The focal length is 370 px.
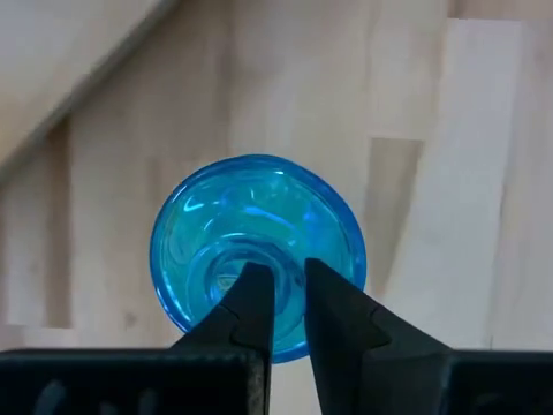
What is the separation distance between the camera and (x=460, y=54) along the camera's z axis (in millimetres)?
222

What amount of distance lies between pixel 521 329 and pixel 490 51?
17.2 cm

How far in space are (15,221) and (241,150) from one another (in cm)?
15.0

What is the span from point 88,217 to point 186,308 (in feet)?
0.492

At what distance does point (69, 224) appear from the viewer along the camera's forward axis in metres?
0.227

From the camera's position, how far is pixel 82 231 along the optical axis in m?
0.228

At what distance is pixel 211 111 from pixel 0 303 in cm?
18.6

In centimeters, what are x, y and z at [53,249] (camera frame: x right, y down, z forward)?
(-14.2, 2.7, 22.9)

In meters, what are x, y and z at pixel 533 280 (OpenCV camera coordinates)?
(0.160, 0.046, 0.238)

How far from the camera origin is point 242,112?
0.729ft

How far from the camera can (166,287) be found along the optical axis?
0.110 metres

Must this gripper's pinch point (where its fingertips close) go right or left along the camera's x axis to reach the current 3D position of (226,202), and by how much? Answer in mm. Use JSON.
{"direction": "left", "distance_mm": 20}

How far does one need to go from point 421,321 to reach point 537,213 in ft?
0.315

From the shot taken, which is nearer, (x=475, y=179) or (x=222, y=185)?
(x=222, y=185)

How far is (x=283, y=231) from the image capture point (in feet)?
0.363

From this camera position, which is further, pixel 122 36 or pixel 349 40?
pixel 349 40

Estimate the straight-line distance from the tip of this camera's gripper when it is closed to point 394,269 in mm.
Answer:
144

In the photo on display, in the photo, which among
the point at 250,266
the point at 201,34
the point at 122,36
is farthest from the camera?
the point at 201,34

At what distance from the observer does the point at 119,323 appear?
0.236 metres

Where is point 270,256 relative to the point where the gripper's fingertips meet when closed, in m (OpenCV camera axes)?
(-0.007, -0.006, -0.002)

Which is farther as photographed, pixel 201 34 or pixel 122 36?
pixel 201 34

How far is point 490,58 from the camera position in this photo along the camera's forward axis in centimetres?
22.2

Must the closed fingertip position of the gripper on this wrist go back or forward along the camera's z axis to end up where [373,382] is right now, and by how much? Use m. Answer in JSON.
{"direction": "back", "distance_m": 0.050}

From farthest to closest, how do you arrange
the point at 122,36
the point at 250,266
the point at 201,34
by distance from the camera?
the point at 201,34 → the point at 122,36 → the point at 250,266

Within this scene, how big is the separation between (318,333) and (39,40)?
18.7cm

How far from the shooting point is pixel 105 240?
9.02 inches

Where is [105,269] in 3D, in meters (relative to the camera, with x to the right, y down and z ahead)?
(-0.109, 0.039, 0.231)
